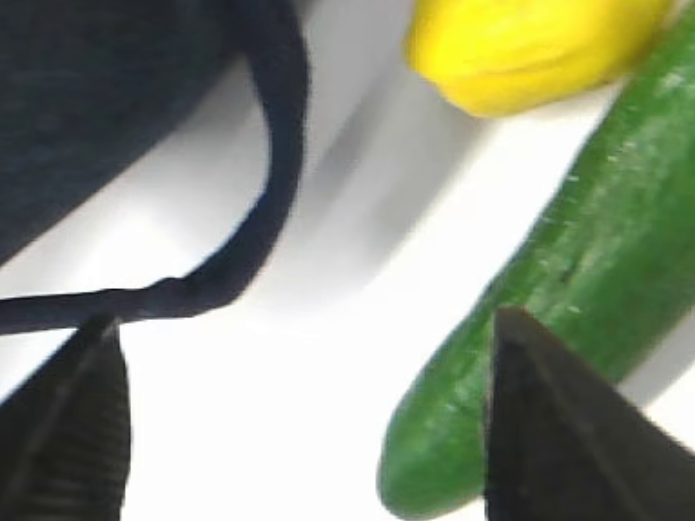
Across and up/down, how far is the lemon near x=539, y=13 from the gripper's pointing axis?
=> Shift 0.058 m right and 0.024 m up.
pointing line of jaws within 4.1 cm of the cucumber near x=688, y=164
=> No.
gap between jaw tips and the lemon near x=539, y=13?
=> approx 0.122 m
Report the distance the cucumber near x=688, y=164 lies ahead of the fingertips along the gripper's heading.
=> Something like 0.072 m.
